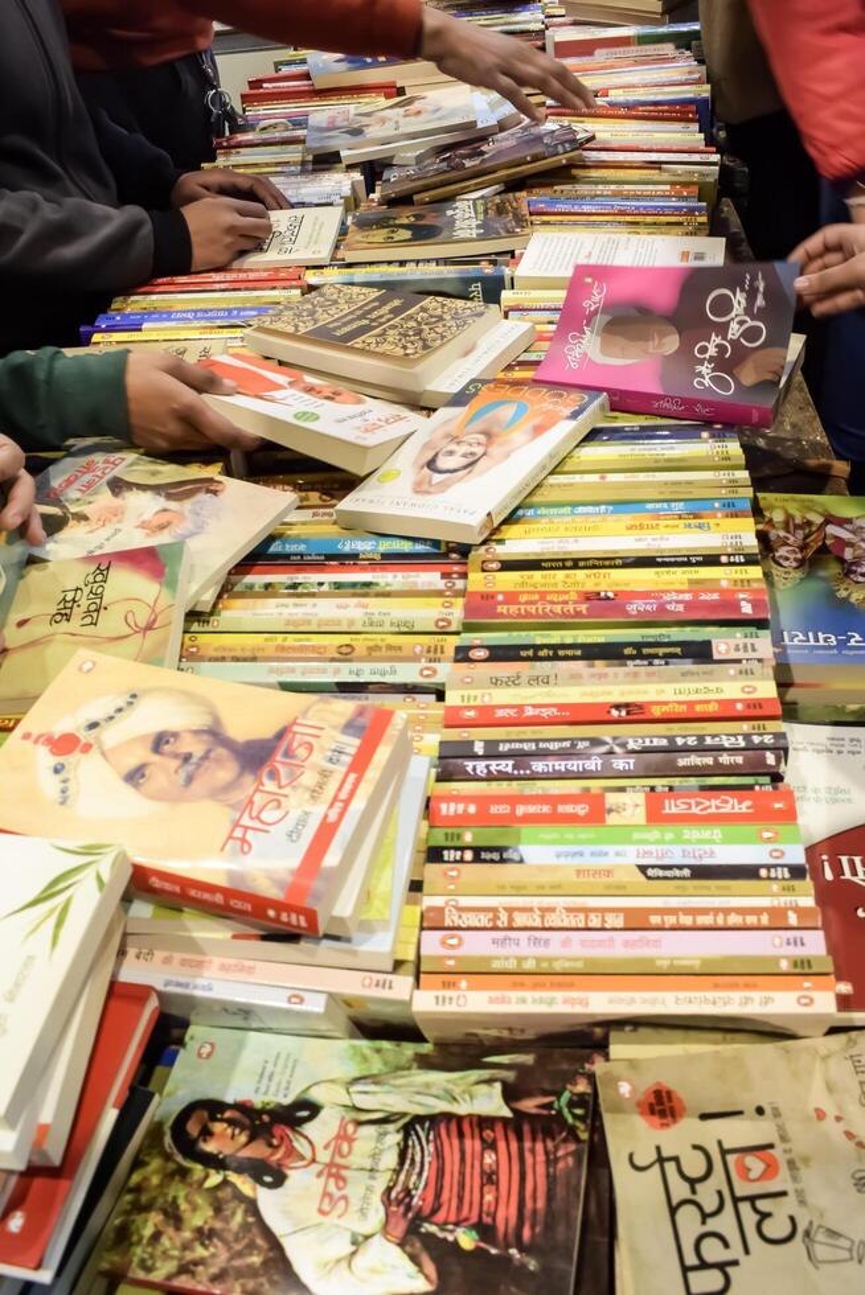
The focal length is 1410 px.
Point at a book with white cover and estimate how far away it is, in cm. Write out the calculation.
Position in the image: (299, 946)
Edge pixels: (127, 954), (410, 872)
Apparent size = sqrt((410 - 127)^2 + (954 - 872)^2) = 295 px
Real size: about 17.6 cm
Distance from the camera = focal length * real size / apparent size = 1410 * 17.6 / 295 = 84.1 cm
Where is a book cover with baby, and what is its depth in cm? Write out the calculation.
Position in the image: (474, 460)
Edge pixels: (347, 526), (595, 391)
Apparent size = sqrt((595 - 347)^2 + (526 - 391)^2) = 282 px
Real size: about 22.5 cm
Distance from the camera = focal length * real size / apparent size = 1410 * 22.5 / 282 = 112.5 cm
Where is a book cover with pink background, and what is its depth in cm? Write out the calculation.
Position in the image: (676, 340)
Edge pixels: (554, 337), (787, 340)
Apparent size = sqrt((787 - 554)^2 + (340 - 337)^2) = 233 px
Real size: about 19.6 cm
Distance from the camera = focal length * real size / apparent size = 1410 * 19.6 / 233 = 118.6 cm
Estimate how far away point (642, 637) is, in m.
0.986
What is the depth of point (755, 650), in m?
0.966
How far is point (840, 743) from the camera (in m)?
0.971
